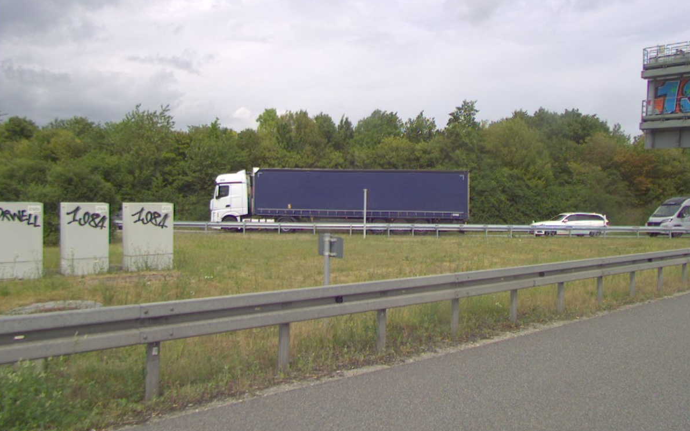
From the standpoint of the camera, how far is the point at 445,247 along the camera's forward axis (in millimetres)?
22674

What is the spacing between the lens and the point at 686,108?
3581 centimetres

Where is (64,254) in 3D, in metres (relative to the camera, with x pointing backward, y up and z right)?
(-14.45, -0.95, -7.17)

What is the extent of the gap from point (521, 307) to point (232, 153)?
3758cm

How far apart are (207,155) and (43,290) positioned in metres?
35.2

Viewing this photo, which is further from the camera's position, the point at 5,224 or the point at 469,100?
the point at 469,100

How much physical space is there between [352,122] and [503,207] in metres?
27.6

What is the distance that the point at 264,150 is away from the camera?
45.8 m

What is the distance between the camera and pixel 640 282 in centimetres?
1201

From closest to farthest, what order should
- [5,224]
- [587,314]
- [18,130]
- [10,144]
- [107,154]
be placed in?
[587,314], [5,224], [107,154], [10,144], [18,130]

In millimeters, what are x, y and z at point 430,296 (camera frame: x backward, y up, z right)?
(-6784, -902, 992)

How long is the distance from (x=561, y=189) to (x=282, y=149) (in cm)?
2185

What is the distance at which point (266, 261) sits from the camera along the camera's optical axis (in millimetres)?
17001

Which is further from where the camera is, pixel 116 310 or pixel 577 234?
pixel 577 234

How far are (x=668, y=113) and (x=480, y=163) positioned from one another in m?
14.0

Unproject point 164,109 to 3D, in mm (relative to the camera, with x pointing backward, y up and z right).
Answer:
(-52334, 9353, -16620)

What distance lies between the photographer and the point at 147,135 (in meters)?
47.5

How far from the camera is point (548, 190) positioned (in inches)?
1744

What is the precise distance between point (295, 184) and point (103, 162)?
65.9 feet

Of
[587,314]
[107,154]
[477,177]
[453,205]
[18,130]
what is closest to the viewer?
[587,314]

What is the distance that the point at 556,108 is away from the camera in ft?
225

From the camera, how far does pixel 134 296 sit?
1015cm
